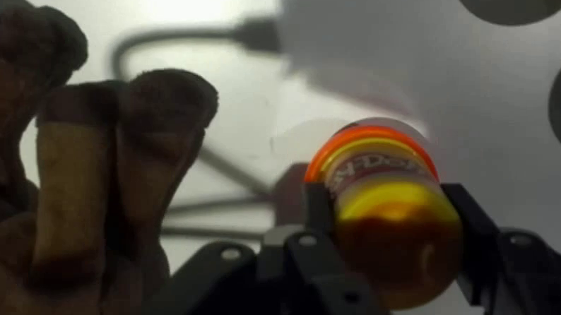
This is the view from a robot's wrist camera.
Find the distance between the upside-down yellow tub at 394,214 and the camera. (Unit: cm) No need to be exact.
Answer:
14
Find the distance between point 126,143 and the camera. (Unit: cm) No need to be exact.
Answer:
19
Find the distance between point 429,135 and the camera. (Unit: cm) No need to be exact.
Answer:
22
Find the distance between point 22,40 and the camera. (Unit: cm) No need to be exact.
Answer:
18
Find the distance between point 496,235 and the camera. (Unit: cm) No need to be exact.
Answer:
13
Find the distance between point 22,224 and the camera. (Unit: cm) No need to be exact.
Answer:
20
